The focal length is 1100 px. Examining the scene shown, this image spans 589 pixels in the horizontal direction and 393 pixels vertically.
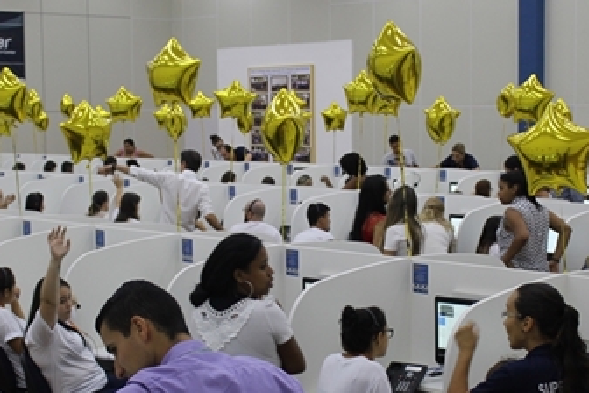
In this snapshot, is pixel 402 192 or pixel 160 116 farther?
pixel 160 116

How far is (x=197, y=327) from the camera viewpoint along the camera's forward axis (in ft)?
12.8

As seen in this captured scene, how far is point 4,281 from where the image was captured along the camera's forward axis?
453 centimetres

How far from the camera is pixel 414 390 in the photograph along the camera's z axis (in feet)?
14.4

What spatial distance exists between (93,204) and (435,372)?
4.11 m

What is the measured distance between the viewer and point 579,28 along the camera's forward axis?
47.7 feet

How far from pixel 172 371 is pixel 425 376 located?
256cm

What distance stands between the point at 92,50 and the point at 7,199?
9.23 metres

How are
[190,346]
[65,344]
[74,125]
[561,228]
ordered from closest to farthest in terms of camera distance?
[190,346] < [65,344] < [561,228] < [74,125]

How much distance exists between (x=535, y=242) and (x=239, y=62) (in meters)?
13.5

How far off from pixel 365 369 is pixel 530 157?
156 cm

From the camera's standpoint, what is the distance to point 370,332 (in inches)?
149

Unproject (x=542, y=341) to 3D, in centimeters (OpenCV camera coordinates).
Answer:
(66, 39, 290)

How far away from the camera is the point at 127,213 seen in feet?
24.1

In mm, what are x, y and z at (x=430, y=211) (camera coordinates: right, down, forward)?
(827, 91, 6666)

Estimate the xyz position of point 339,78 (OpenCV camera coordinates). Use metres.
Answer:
(0.71, -1.86, 17.40)

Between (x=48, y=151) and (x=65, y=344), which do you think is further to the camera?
(x=48, y=151)

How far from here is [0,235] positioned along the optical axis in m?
6.99

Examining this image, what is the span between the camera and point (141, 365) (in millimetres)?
2243

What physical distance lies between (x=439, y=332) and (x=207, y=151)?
596 inches

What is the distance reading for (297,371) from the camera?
12.9ft

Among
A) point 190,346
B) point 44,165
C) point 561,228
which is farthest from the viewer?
point 44,165

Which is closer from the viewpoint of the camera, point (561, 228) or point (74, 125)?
point (561, 228)
